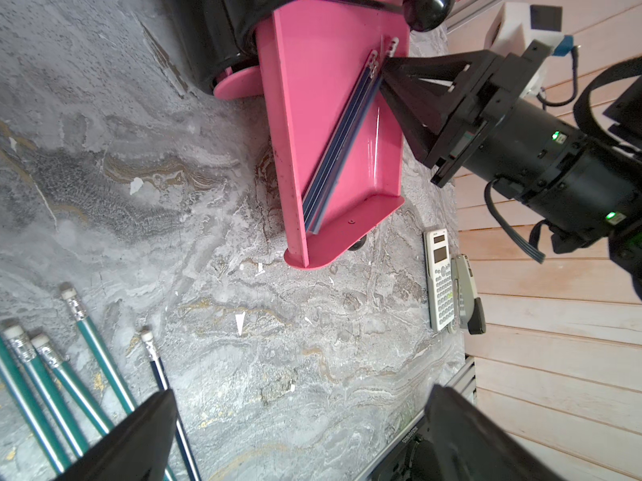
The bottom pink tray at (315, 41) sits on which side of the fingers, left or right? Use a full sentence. In this image, the bottom pink tray sits on the gripper's right.
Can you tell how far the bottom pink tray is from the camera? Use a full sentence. By my estimate, the bottom pink tray is 0.206 metres from the camera.
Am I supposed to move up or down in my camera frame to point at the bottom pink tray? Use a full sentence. In the camera picture, the jaws need to travel toward the bottom pink tray by going up.
